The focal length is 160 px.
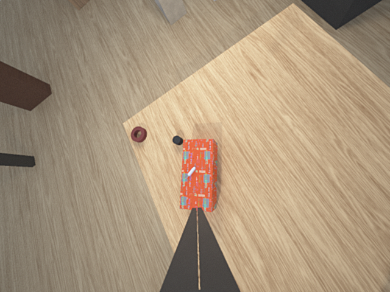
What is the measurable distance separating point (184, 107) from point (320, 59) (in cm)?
44.7

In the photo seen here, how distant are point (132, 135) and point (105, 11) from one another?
86.67 inches

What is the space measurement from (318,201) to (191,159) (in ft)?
1.162

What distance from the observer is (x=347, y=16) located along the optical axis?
3.401ft

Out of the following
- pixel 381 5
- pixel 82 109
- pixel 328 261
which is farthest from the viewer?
pixel 82 109

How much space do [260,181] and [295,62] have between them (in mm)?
388

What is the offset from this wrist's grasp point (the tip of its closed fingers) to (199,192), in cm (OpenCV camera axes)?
(1.2, 6.1, 29.0)

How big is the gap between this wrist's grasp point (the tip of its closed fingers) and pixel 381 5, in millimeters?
1807

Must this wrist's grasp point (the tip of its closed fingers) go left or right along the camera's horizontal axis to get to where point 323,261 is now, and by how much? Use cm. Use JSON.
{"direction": "right", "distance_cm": 31.4}

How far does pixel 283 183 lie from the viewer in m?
0.461

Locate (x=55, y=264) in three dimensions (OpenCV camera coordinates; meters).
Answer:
(-1.255, 1.074, 1.476)

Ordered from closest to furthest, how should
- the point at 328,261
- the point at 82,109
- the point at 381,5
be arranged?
the point at 328,261, the point at 381,5, the point at 82,109

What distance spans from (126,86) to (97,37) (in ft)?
2.824

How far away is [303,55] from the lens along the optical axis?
1.672ft

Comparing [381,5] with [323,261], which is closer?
[323,261]

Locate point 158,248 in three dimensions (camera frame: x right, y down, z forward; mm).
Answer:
(-274, 760, 1218)

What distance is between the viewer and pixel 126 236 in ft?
4.315

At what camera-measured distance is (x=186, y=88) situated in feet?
2.028

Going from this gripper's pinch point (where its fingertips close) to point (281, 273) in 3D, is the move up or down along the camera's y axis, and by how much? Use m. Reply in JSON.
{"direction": "down", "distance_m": 0.260}

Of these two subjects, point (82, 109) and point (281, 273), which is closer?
point (281, 273)

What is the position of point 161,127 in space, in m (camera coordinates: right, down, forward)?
(-0.128, -0.070, 0.620)

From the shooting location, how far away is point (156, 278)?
1179 mm

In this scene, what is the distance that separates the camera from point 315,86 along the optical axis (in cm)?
48.3

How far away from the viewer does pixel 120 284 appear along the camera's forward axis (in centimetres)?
125.3

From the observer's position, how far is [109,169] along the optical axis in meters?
1.496

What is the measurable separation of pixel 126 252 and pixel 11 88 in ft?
6.729
